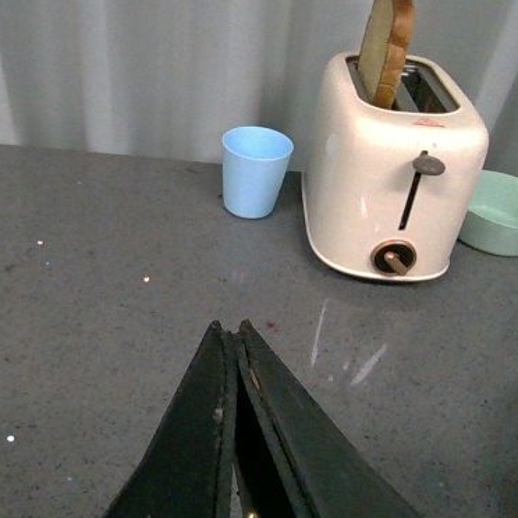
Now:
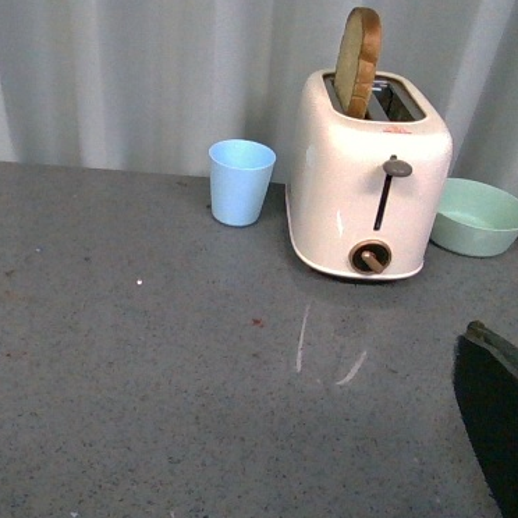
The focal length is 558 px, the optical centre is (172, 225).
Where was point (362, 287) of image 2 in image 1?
[383, 288]
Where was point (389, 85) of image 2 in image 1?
[416, 70]
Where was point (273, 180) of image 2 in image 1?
[289, 169]
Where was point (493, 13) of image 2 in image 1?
out of view
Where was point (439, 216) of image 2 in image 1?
[468, 215]
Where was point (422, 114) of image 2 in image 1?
[455, 105]
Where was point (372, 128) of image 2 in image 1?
[401, 120]
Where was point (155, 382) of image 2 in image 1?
[162, 391]
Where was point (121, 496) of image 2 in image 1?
out of view
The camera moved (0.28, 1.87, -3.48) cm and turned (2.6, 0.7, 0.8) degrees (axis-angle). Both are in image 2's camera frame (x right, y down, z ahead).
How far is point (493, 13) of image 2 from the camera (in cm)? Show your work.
Match in image 1: out of view, so can't triangulate
Estimated depth ≈ 63.0 cm
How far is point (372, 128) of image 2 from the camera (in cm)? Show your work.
Match in image 1: (401, 120)
Lens distortion: small
Without the rotation = (401, 120) rotated by (-2.6, -0.7, -0.8) degrees = (390, 143)
Disparity in x = 390 - 372 = 18 px
Pixels from centre = 390 - 172 = 218 px
Depth = (focal length · move right - pixels from centre · move ahead) / disparity = (558 · 0.28 - 218 · (-3.48)) / 18 = (156.24 - (-758.64)) / 18 = 914.88 / 18 = 50.8 cm
